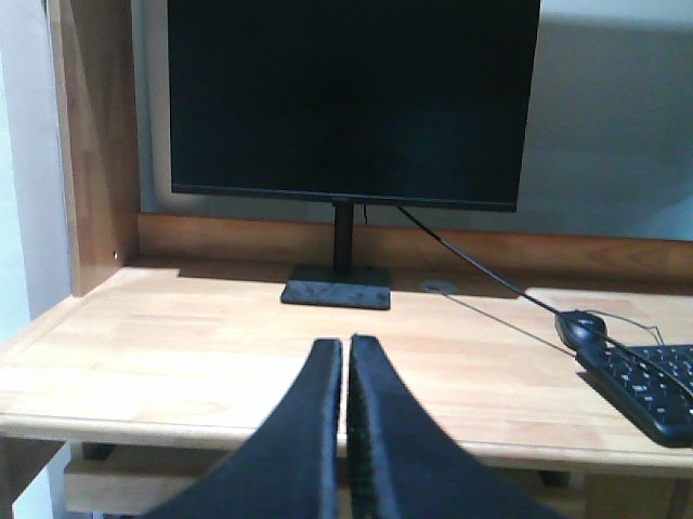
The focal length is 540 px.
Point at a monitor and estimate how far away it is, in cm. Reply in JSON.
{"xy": [352, 102], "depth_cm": 82.9}
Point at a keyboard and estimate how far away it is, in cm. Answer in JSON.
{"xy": [651, 389], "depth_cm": 59.3}
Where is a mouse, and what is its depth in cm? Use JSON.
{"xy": [583, 324], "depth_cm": 72.5}
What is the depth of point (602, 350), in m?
0.674
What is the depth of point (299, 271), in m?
0.938
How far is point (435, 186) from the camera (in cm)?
85.1
